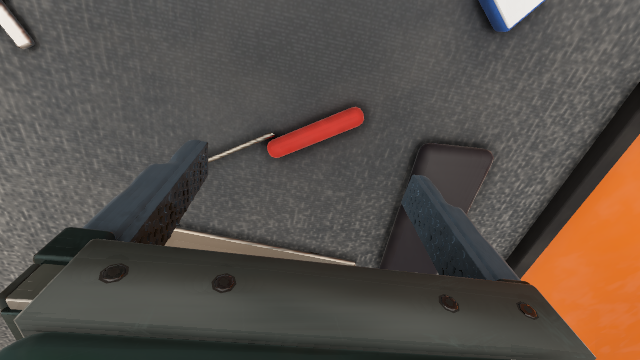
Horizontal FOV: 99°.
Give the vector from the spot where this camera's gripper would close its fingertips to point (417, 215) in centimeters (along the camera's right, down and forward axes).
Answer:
(5.5, 2.1, -1.1)

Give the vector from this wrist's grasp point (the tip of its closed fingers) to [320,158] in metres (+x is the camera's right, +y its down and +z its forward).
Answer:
(0.005, -0.014, 0.067)

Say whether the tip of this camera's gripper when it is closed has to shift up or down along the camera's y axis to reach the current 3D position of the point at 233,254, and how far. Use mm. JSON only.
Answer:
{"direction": "down", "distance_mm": 20}

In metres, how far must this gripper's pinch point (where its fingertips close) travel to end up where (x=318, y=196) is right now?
0.087

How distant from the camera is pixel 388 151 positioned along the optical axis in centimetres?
21.9

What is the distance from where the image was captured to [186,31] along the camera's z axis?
0.171 m

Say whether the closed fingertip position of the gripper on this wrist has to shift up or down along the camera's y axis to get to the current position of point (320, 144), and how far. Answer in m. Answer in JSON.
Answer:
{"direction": "up", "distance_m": 0.024}

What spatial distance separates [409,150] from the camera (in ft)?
0.721

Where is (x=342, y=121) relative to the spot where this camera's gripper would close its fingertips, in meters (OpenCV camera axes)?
(0.020, -0.038, 0.039)

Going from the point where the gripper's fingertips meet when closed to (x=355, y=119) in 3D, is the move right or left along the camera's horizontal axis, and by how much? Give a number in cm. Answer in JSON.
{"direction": "right", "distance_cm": 2.9}

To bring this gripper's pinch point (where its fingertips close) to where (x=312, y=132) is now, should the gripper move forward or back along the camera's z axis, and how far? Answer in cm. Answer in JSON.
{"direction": "forward", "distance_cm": 4.2}

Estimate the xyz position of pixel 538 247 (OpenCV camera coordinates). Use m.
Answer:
(0.209, 0.065, 0.263)

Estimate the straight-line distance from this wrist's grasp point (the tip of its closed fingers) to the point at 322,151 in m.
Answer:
0.067

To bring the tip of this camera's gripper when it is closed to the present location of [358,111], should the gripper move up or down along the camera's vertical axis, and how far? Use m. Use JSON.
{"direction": "up", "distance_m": 0.044}

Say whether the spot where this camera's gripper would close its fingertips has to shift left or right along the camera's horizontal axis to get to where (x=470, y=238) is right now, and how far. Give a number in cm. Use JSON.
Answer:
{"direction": "right", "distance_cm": 6.4}

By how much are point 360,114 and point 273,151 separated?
0.067m

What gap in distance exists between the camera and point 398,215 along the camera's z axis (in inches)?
9.49

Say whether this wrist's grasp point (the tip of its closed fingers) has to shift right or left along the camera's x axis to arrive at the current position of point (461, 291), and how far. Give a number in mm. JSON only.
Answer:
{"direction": "right", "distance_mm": 39}
